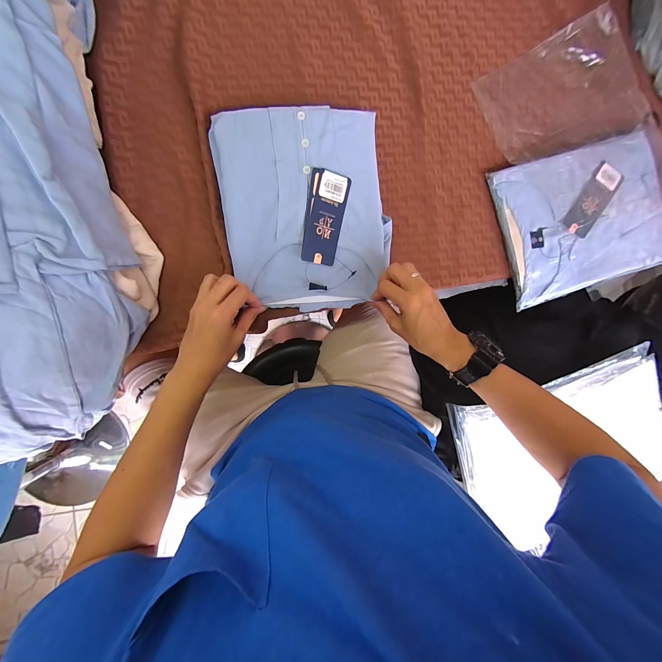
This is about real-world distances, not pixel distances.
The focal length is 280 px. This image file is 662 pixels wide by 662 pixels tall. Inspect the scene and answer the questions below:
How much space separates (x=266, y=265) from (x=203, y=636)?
0.35m

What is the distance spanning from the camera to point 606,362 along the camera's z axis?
0.43 meters

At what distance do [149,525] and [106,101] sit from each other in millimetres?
528

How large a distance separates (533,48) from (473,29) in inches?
3.95

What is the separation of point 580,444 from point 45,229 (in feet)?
1.93

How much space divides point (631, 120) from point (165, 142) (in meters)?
0.70

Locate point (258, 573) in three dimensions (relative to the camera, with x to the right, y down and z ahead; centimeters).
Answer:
(-5.5, 18.4, 21.1)

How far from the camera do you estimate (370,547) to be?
0.692 ft

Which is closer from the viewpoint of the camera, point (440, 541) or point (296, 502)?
point (440, 541)

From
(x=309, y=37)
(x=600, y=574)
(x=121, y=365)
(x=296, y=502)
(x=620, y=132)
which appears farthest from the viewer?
(x=620, y=132)

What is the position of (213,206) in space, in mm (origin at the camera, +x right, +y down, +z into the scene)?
(-158, -167, 374)

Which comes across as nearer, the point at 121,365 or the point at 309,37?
the point at 121,365

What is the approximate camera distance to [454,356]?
0.35 meters

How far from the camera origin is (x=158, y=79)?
1.219 feet

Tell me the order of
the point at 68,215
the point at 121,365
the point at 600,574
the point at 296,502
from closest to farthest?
1. the point at 600,574
2. the point at 296,502
3. the point at 68,215
4. the point at 121,365

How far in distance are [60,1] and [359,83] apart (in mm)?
356

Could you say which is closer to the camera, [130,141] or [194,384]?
[194,384]

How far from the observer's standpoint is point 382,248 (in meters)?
0.40

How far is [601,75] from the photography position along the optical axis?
1.423ft

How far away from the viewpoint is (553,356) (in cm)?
45.4

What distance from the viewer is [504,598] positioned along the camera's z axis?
163 mm

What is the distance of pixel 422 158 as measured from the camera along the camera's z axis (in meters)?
0.42

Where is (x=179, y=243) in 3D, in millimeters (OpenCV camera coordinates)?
(-210, -121, 385)
